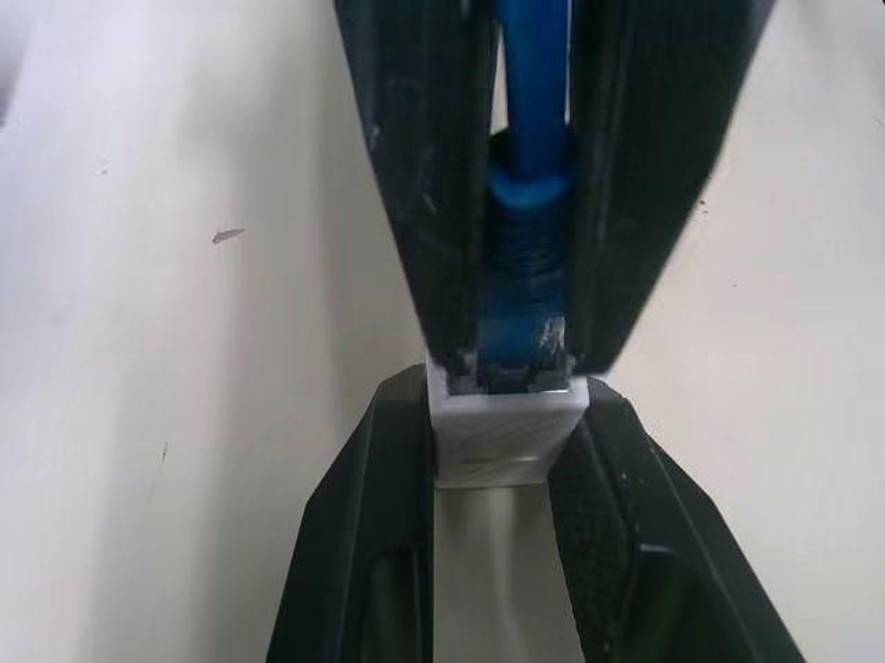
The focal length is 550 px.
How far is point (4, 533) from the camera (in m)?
0.096
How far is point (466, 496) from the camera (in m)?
0.095
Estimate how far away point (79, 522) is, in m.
0.098
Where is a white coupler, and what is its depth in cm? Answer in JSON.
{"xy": [505, 439], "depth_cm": 7.7}
